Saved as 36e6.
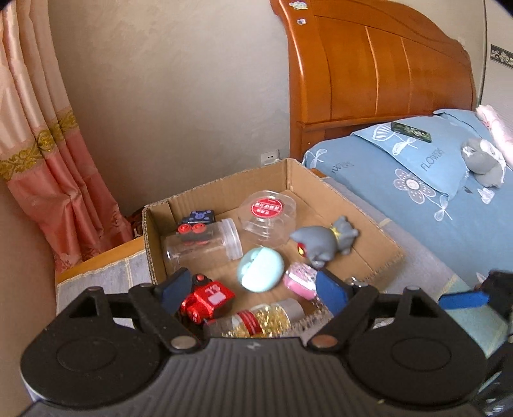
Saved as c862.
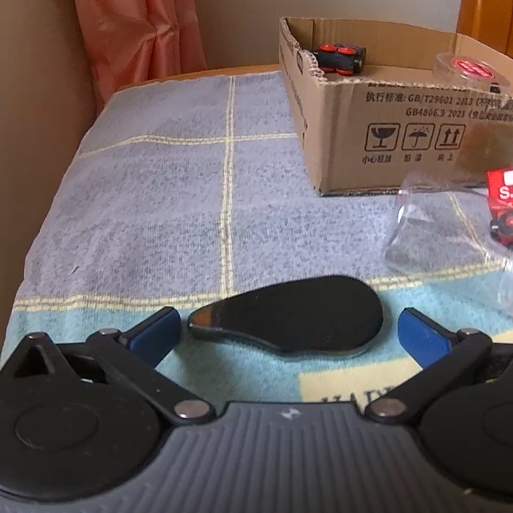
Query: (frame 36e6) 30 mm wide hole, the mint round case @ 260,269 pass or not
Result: No
